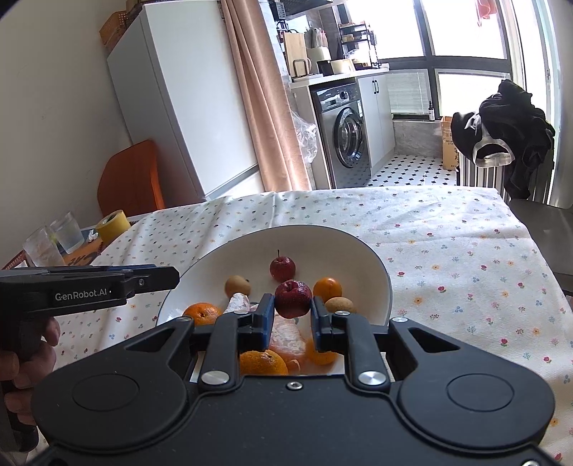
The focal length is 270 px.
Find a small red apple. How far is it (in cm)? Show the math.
Position in the image: (293, 295)
Edges: (293, 280), (293, 317)
Size in the image = 317 − 280 = 37 px
Physical size ≈ 2.0 cm
Distance from the camera = focal length × physical size / size in the image = 270 × 2.0 / 37 = 14.6 cm
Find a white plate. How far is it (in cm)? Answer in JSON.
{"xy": [321, 251], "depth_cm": 27.5}
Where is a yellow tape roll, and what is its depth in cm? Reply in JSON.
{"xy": [114, 225], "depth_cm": 49.5}
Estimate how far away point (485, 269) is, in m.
0.219
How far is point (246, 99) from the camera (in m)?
1.081
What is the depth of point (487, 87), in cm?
170.5
